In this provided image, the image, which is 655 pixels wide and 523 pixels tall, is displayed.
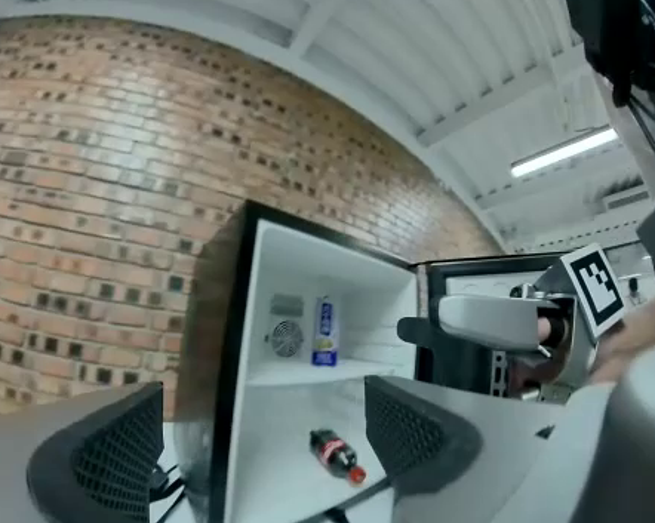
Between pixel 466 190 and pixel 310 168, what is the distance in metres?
2.758

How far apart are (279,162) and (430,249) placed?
1302mm

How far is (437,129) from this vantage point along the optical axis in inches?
82.26

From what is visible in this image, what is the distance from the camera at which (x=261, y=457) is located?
376 mm

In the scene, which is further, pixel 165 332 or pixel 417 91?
pixel 417 91

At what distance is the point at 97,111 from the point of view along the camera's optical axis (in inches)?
17.83

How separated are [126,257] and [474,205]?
384.8 cm

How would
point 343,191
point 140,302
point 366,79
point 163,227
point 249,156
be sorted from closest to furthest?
point 140,302 → point 163,227 → point 249,156 → point 343,191 → point 366,79

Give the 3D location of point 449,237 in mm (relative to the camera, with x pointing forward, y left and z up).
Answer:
(2054, -1135, 220)

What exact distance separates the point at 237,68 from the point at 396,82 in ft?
4.607

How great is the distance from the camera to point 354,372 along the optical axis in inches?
15.42

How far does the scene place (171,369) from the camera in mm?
510

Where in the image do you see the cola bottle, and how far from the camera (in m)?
(337, 454), 0.344 m

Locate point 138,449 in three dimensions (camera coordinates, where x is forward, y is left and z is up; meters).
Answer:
(0.045, 0.061, -0.067)

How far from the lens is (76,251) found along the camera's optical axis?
386mm

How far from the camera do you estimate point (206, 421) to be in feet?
0.644

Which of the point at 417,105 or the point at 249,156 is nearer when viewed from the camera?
the point at 249,156

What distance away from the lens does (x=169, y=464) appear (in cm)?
28.5
